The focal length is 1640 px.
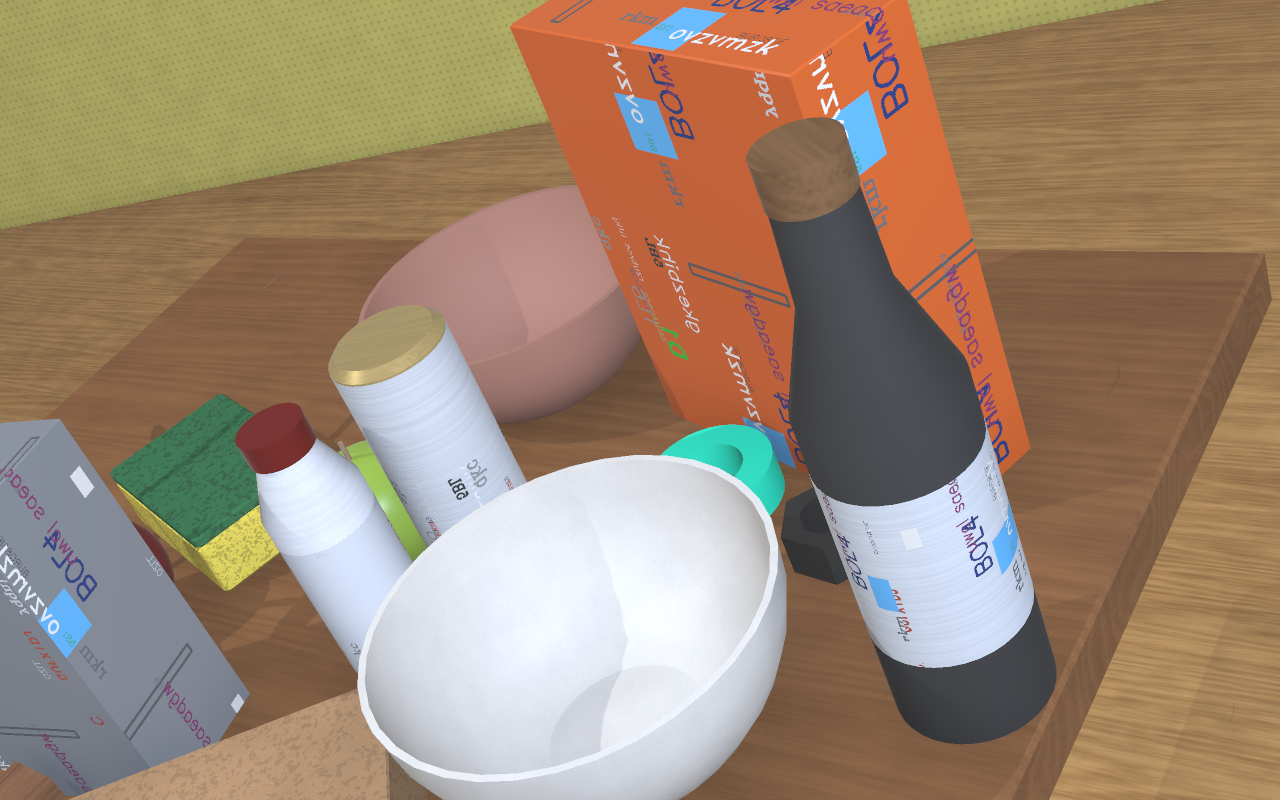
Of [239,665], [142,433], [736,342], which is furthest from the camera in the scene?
[142,433]

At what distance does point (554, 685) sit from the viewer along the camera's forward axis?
671mm

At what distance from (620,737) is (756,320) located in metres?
0.179

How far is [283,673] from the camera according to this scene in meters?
0.751

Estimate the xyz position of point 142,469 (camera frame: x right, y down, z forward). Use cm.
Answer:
(-26.4, 3.7, 87.2)

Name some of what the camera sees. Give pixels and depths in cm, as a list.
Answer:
- bottle (900, 457): 50.8 cm
- sponge (201, 493): 83.1 cm

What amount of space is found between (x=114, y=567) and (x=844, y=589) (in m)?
0.301

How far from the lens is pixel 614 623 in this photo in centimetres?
67.9

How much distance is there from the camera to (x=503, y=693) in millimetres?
664

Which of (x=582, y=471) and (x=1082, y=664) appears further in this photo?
(x=582, y=471)

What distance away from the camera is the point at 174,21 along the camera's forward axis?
11.506 ft

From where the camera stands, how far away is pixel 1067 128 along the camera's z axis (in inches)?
105.13

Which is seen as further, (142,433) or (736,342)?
(142,433)

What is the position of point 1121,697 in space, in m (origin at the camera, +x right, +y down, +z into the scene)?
(0.504, 0.312, 1.721)

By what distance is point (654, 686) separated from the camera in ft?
2.148

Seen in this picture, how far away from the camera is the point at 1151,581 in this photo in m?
1.834

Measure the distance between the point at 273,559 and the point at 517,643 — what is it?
8.06 inches

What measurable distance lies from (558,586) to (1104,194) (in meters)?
1.980
